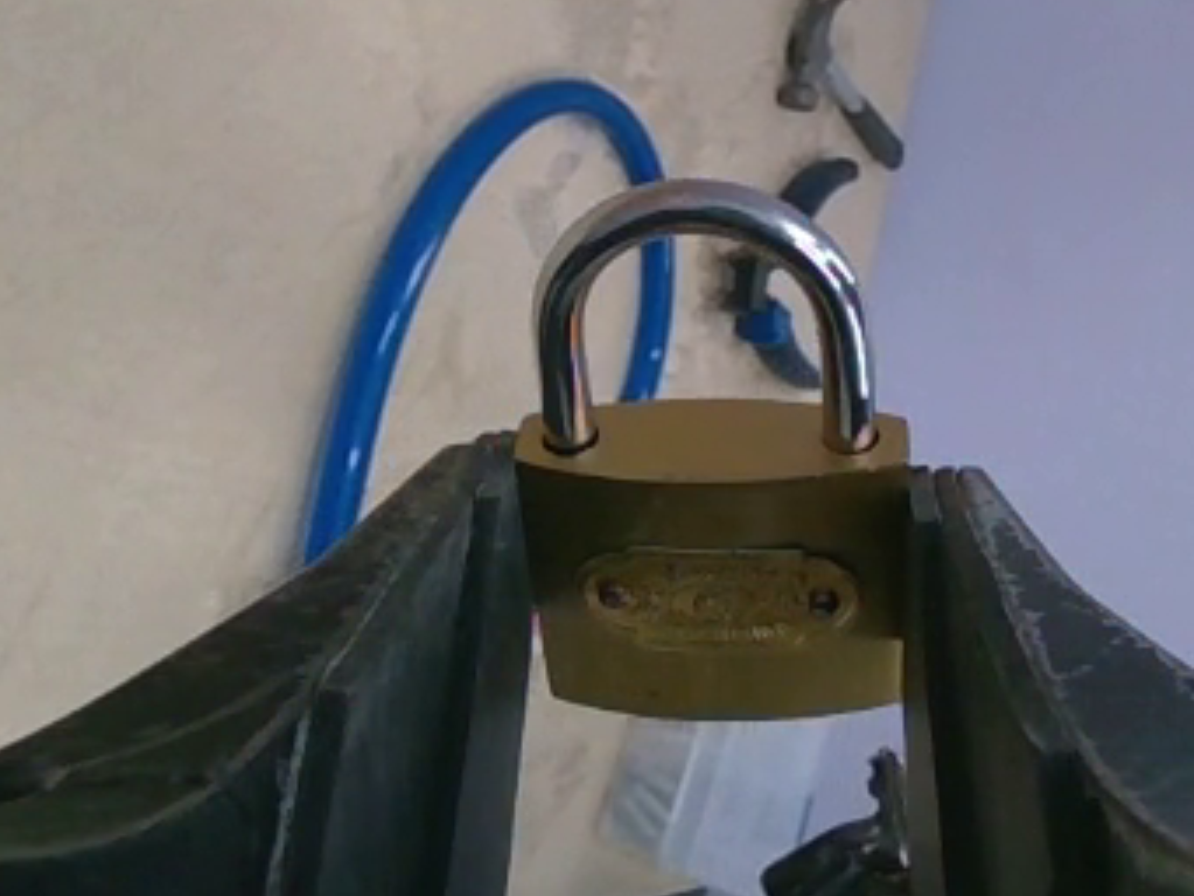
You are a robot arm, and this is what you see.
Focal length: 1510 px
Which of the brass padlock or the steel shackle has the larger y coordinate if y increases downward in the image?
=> the brass padlock
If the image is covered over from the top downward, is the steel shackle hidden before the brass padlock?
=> yes
